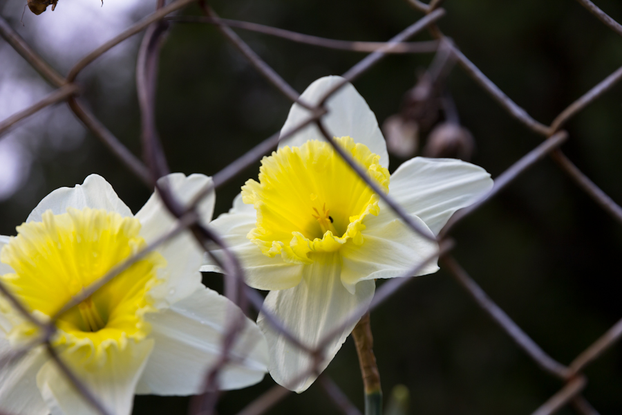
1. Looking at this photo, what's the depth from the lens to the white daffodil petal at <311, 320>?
204 mm or so.
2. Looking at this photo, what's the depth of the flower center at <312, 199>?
219 mm or so.
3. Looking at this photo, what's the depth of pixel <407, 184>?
216 mm or so.
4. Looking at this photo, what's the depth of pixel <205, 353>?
188 mm or so.
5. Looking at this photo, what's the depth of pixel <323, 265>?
208 mm or so.
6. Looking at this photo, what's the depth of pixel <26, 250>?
192 mm or so.
